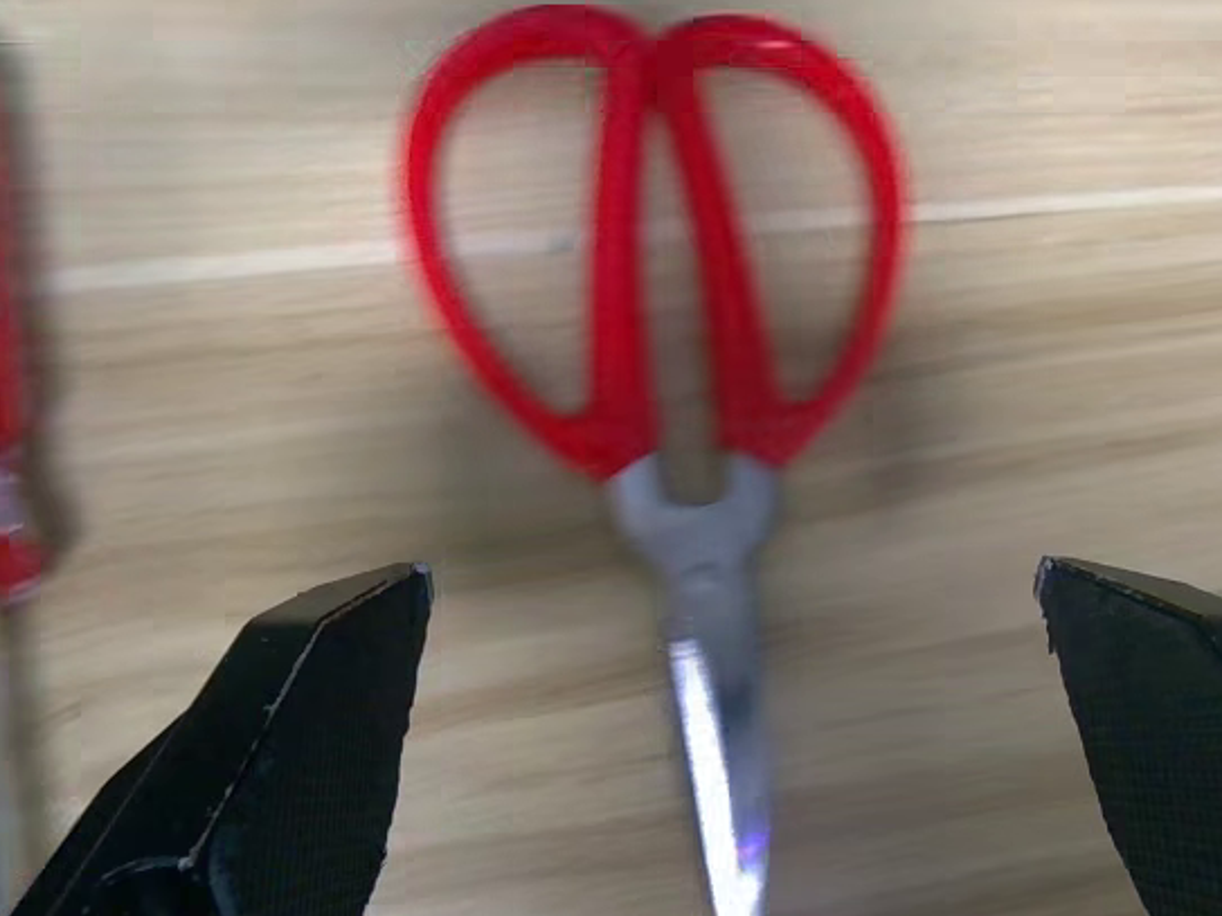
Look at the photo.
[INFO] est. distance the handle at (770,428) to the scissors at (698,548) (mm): 25
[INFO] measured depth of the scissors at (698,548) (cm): 15
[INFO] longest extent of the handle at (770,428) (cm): 7
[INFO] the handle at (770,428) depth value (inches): 6
